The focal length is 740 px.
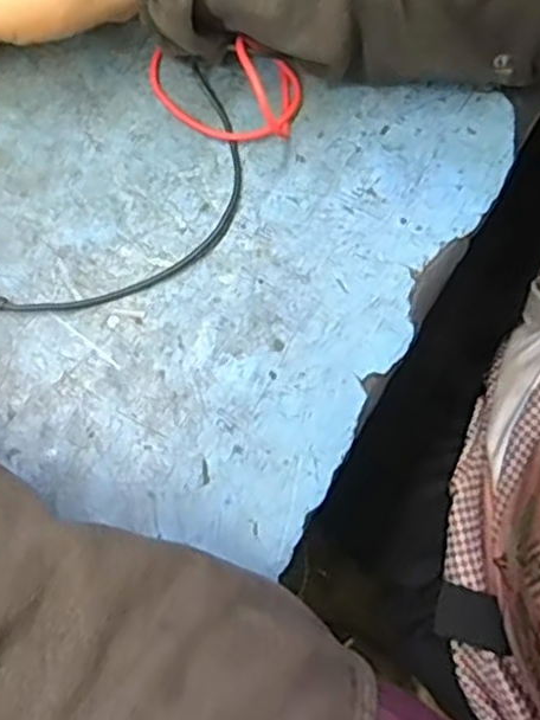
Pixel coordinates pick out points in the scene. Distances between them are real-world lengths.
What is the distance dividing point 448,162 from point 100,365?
184 mm

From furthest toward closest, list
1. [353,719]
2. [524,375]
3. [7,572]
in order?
[524,375] → [353,719] → [7,572]

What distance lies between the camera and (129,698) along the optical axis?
0.226m

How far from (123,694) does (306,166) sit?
22.6cm

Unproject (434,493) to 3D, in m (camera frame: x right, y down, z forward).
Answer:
(0.112, 0.088, 0.572)

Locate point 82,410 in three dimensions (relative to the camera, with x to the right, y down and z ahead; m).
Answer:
(-0.081, 0.021, 0.319)

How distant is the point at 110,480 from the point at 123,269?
0.091 m

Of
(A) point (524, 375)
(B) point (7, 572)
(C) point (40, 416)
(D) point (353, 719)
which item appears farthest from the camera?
(A) point (524, 375)

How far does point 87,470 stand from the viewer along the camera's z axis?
0.315 metres

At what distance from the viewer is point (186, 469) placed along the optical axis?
320 millimetres

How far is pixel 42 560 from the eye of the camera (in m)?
0.224

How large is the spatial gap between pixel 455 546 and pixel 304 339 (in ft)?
0.876

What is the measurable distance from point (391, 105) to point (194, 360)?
15.5 centimetres

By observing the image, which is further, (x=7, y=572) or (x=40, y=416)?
(x=40, y=416)

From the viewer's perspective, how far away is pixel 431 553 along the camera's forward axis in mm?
568

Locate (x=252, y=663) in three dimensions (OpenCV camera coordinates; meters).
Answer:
(-0.007, 0.090, 0.250)

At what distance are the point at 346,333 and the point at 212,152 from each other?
0.343 feet

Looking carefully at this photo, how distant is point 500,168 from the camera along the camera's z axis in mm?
347

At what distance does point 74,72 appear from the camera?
1.123 ft

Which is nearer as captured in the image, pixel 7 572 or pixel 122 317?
pixel 7 572

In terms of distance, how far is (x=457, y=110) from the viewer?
0.353 metres

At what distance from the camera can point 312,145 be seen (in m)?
0.346

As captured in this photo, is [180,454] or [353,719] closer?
[353,719]
